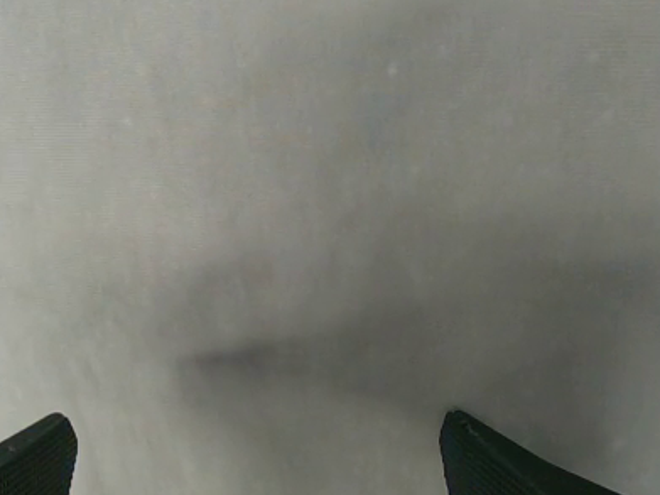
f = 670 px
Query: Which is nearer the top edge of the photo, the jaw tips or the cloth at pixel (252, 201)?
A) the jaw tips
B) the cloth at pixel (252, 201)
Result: B
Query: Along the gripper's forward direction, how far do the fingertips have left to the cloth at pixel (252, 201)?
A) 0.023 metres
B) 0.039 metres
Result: B
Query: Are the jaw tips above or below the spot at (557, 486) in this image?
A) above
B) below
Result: A
